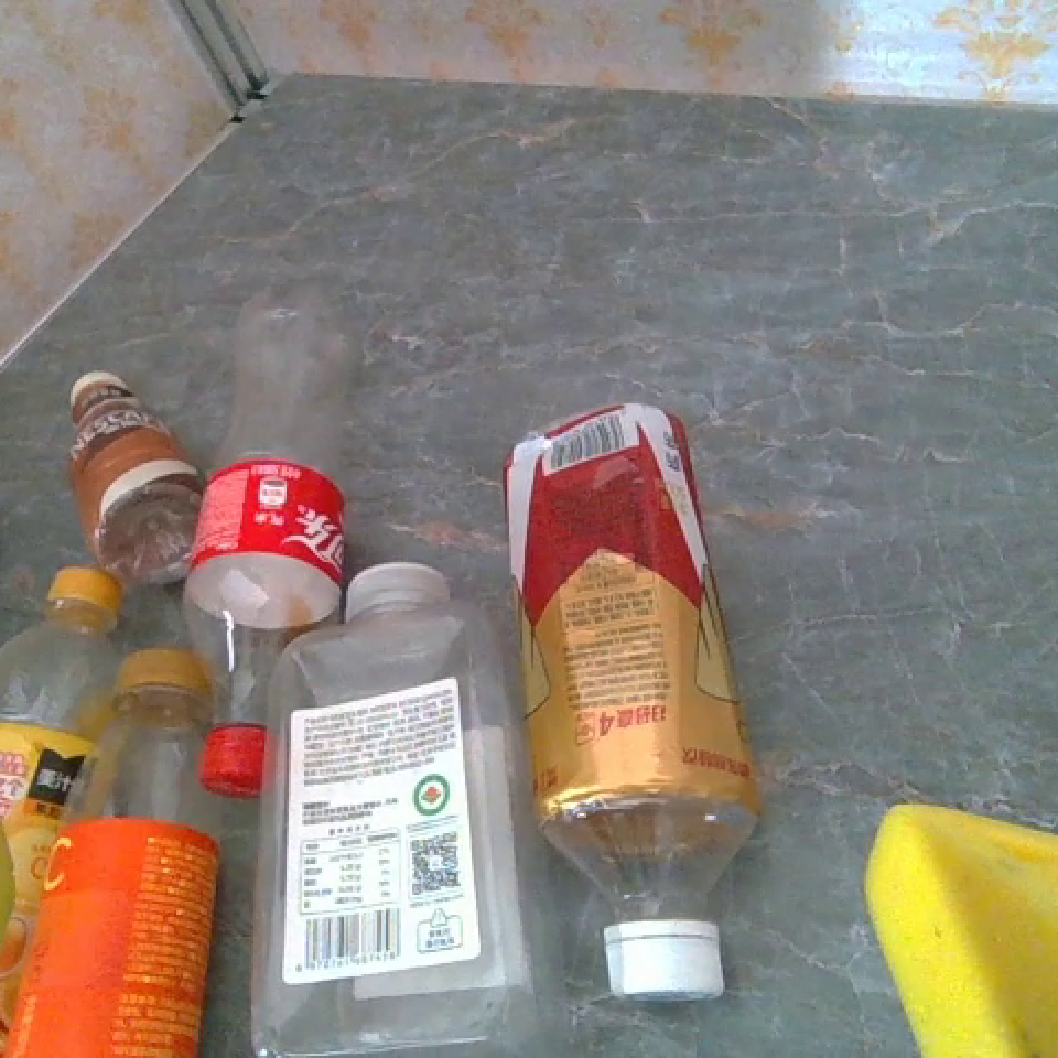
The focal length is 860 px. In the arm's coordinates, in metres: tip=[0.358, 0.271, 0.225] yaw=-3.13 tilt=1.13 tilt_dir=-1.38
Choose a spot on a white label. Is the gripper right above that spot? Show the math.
White label: pixel (384, 860)
Where the gripper would land: (684, 1040)
Gap right in the picture ≈ -0.073 m
Gap up in the picture ≈ 0.044 m
Picture right, in the arm's axes = (cos(yaw), sin(yaw)) = (cos(-3.13), sin(-3.13)) = (-1.000, -0.012)
Picture up, in the arm's axes = (-sin(yaw), cos(yaw)) = (0.012, -1.000)
Move = gap right × picture right + gap up × picture up = -0.073 × (-1.000, -0.012) + 0.044 × (0.012, -1.000) = (0.074, -0.043) m
Goal = tip + move = (0.358, 0.271) + (0.074, -0.043) = (0.432, 0.228) m
Length of the move = √(0.074² + (-0.043)²) = 0.086 m
Lined up (within 0.02 m)? 0.086 ≥ 0.02, so no
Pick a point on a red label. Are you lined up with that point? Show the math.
Red label: pixel (263, 541)
Where the gripper would land: (684, 1040)
Gap right in the picture ≈ -0.124 m
Gap up in the picture ≈ 0.164 m
Picture right, in the arm's axes = (cos(yaw), sin(yaw)) = (cos(-3.13), sin(-3.13)) = (-1.000, -0.012)
Picture up, in the arm's axes = (-sin(yaw), cos(yaw)) = (0.012, -1.000)
Move = gap right × picture right + gap up × picture up = -0.124 × (-1.000, -0.012) + 0.164 × (0.012, -1.000) = (0.126, -0.163) m
Goal = tip + move = (0.358, 0.271) + (0.126, -0.163) = (0.484, 0.108) m
Length of the move = √(0.126² + (-0.163)²) = 0.206 m
Lined up (within 0.02 m)? 0.206 ≥ 0.02, so no
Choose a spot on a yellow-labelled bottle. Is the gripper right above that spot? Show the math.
Yellow-labelled bottle: pixel (31, 750)
Where the gripper would land: (684, 1040)
Gap right in the picture ≈ -0.218 m
Gap up in the picture ≈ 0.096 m
Picture right, in the arm's axes = (cos(yaw), sin(yaw)) = (cos(-3.13), sin(-3.13)) = (-1.000, -0.012)
Picture up, in the arm's axes = (-sin(yaw), cos(yaw)) = (0.012, -1.000)
Move = gap right × picture right + gap up × picture up = -0.218 × (-1.000, -0.012) + 0.096 × (0.012, -1.000) = (0.219, -0.093) m
Goal = tip + move = (0.358, 0.271) + (0.219, -0.093) = (0.577, 0.178) m
Length of the move = √(0.219² + (-0.093)²) = 0.238 m
Lined up (within 0.02 m)? 0.238 ≥ 0.02, so no
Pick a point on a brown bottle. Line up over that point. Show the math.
Brown bottle: pixel (126, 468)
Where the gripper would land: (684, 1040)
Gap right in the picture ≈ -0.196 m
Gap up in the picture ≈ 0.216 m
Picture right, in the arm's axes = (cos(yaw), sin(yaw)) = (cos(-3.13), sin(-3.13)) = (-1.000, -0.012)
Picture up, in the arm's axes = (-sin(yaw), cos(yaw)) = (0.012, -1.000)
Move = gap right × picture right + gap up × picture up = -0.196 × (-1.000, -0.012) + 0.216 × (0.012, -1.000) = (0.199, -0.214) m
Goal = tip + move = (0.358, 0.271) + (0.199, -0.214) = (0.557, 0.057) m
Length of the move = √(0.199² + (-0.214)²) = 0.292 m
Lined up to begin with (within 0.02 m)? 0.292 ≥ 0.02, so no
